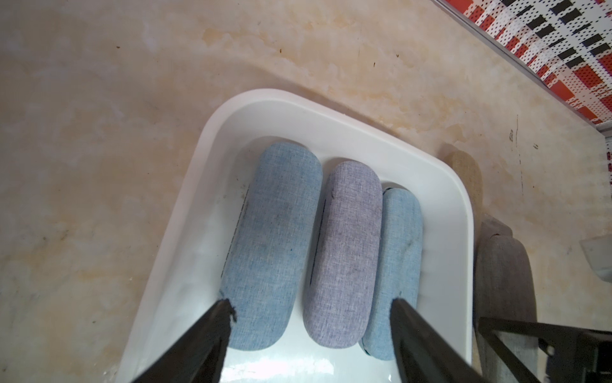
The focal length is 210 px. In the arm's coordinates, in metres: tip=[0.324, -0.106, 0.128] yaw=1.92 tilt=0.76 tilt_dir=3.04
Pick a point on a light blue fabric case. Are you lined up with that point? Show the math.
Light blue fabric case: at (271, 242)
Spot straight below the gripper: (271, 279)
Offset right in the picture ≈ -0.002 m
Offset up in the picture ≈ 0.025 m
Picture right, in the arm's axes = (cos(yaw), sin(yaw)) = (cos(1.92), sin(1.92)) = (-0.342, 0.940)
Picture up, in the arm's axes = (-sin(yaw), cos(yaw)) = (-0.940, -0.342)
Move = offset right × picture right + offset up × picture up = -0.002 × (-0.342, 0.940) + 0.025 × (-0.940, -0.342) = (-0.023, -0.010) m
New position = tip + move = (0.324, -0.106) + (-0.023, -0.010) = (0.301, -0.116) m
Length of the move = √((-0.023)² + (-0.010)²) = 0.025 m
Lined up (within 0.02 m)? 0.025 ≥ 0.02, so no
